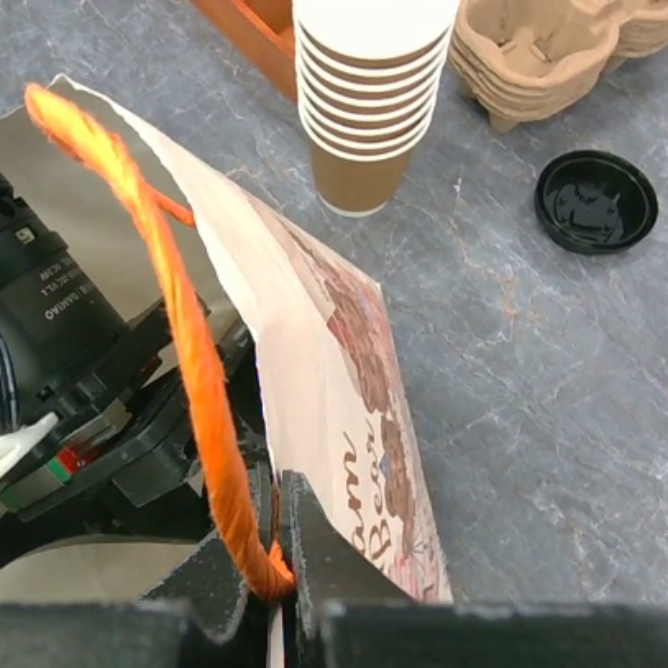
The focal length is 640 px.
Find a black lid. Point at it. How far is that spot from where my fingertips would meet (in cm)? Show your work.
Where the fingertips would meet: at (277, 485), depth ≈ 14.9 cm
Black lid: at (593, 197), depth ≈ 49.9 cm
Forward = object depth - fingertip depth = 49.9 - 14.9 = 35.0 cm
Right of the fingertips ≈ 24.2 cm
Down from the fingertips ≈ -17.5 cm
Distance = √(forward² + right² + down²) = √(35.0² + 24.2² + (-17.5)²) = 46.0 cm
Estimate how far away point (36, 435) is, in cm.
17.1
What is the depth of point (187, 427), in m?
0.168
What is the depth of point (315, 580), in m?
0.085
